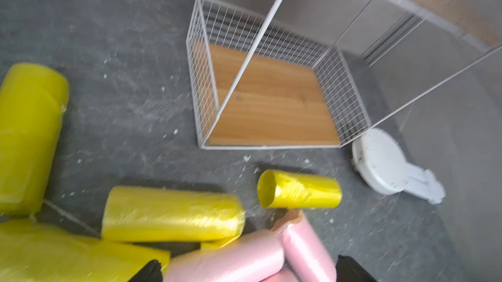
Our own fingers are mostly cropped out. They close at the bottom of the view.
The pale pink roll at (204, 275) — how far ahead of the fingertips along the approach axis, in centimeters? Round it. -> 7 cm.
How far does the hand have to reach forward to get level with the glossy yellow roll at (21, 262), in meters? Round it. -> 0.04 m.
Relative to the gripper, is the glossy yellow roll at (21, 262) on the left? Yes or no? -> Yes.
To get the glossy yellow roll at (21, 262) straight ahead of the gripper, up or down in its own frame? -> Down.
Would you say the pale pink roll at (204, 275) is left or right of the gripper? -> Left.
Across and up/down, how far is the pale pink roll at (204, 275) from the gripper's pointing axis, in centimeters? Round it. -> 4 cm to the left, then 10 cm down.
